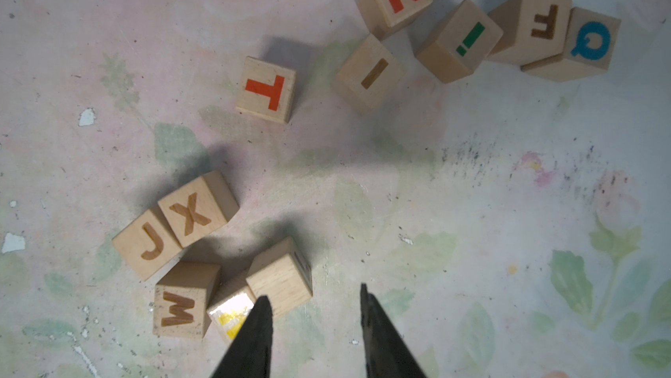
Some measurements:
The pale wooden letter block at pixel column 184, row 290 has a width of 1.3 in.
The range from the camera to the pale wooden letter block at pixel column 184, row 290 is 6.1 in.
